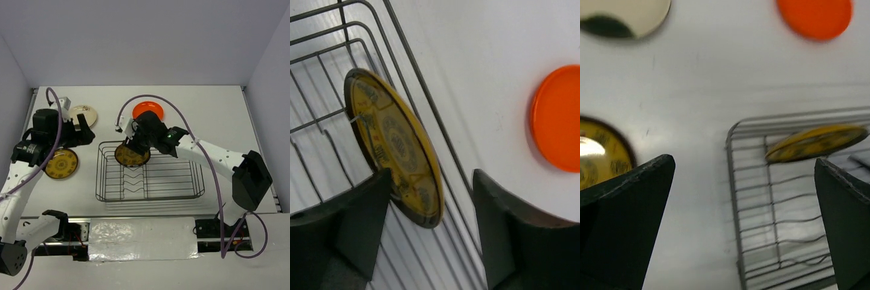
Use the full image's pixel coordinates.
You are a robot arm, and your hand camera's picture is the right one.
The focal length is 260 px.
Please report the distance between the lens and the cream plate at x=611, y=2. about 35.1 cm
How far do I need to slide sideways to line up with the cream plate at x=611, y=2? left 19.0 cm
